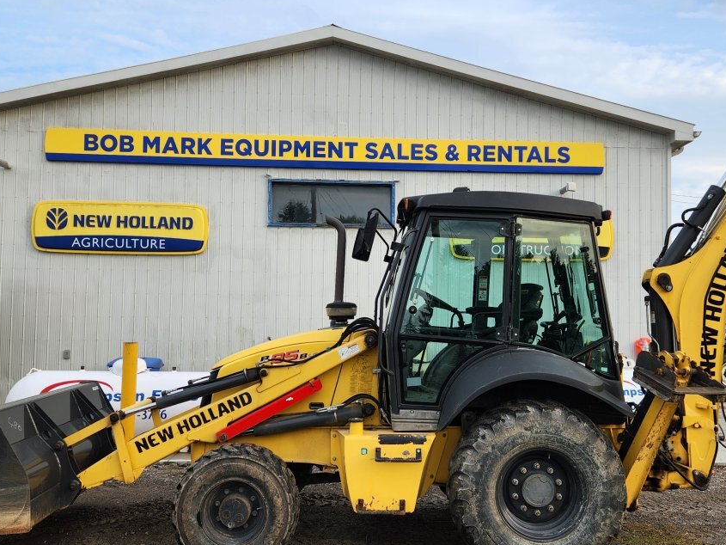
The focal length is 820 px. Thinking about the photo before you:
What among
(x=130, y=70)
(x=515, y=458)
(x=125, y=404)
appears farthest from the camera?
(x=130, y=70)

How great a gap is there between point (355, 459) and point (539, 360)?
1.37 metres

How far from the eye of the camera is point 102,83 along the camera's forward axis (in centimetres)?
1211

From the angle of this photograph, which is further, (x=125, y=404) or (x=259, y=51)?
(x=259, y=51)

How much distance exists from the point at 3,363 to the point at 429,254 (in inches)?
347

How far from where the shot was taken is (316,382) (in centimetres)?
587

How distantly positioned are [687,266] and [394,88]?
296 inches

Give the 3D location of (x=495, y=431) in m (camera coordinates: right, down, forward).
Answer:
(0.85, 1.02, 5.23)

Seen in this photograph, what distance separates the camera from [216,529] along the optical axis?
5.38 m

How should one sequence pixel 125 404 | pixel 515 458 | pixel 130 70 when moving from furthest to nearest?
pixel 130 70
pixel 125 404
pixel 515 458

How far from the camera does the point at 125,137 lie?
1221 cm

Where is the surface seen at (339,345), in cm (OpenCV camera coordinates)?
(-16, 52, 585)

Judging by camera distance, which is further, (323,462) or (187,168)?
(187,168)

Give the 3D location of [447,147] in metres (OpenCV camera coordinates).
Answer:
(1.28, -1.89, 12.37)

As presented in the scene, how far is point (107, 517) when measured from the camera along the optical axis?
6830 millimetres

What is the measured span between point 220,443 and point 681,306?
340 centimetres

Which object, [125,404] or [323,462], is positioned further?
[125,404]

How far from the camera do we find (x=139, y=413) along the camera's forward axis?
602 cm

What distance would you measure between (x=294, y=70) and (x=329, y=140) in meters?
1.21

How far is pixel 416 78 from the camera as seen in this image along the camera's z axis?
1250 centimetres

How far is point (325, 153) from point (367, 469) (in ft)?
25.1

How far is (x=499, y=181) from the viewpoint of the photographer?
12.4 m

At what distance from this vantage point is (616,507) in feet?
17.0
